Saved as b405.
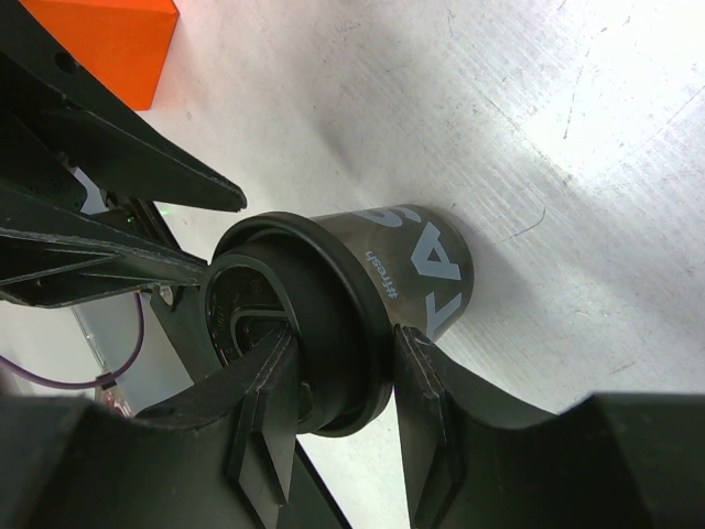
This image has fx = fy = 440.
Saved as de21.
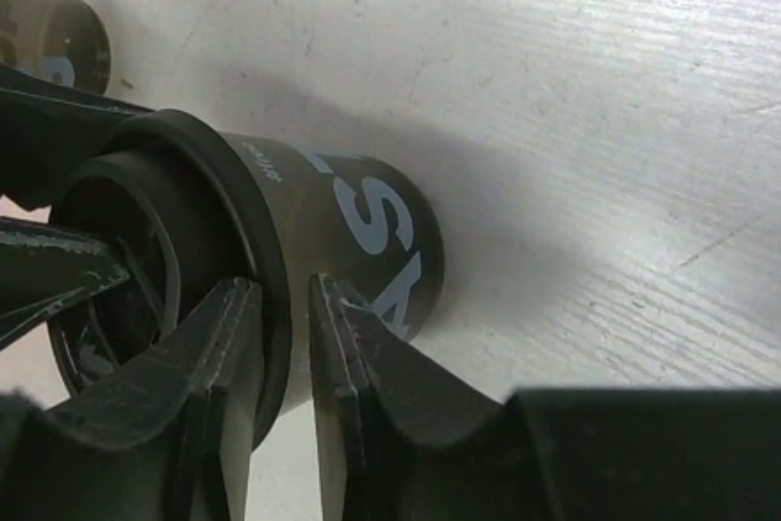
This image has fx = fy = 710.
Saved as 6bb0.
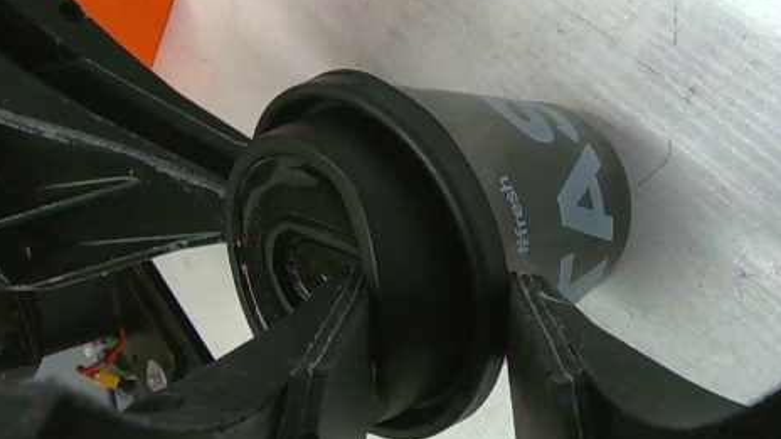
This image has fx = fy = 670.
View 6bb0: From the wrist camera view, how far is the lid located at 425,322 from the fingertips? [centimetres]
2.3 cm.
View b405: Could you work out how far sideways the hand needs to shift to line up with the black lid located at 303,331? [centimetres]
Left 1.1 cm.
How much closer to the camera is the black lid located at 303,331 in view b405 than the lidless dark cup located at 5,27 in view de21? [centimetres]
18.0 cm.
